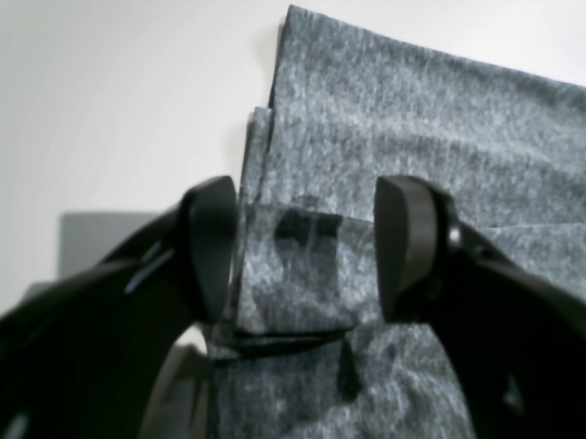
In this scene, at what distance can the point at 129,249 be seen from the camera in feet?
0.260

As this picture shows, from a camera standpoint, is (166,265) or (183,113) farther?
(183,113)

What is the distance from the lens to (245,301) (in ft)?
0.476

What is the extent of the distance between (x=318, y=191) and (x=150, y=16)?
132 millimetres

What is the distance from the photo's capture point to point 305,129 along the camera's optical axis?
0.172 meters

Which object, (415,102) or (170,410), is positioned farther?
(415,102)

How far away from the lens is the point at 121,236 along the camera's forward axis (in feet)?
0.524

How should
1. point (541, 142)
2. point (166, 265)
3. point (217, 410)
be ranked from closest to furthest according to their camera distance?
1. point (166, 265)
2. point (217, 410)
3. point (541, 142)

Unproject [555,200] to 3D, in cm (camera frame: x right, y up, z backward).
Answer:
(14.8, 1.1, -18.5)

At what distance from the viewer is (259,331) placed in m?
0.141

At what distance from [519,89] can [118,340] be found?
244 mm

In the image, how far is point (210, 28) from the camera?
0.635 ft

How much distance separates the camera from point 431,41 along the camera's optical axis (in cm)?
20.8

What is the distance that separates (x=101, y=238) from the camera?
0.521 ft

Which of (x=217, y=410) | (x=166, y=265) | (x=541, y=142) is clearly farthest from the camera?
(x=541, y=142)

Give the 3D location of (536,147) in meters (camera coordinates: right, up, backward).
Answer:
(0.142, 0.042, -0.193)

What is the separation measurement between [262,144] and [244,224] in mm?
41

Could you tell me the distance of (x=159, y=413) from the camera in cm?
14.2

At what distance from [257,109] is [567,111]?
19.2 cm

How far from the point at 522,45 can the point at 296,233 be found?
197 mm

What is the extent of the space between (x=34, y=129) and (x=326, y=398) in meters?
0.182

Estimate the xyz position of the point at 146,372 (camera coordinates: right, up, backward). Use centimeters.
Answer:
(-3.2, -3.4, -7.8)
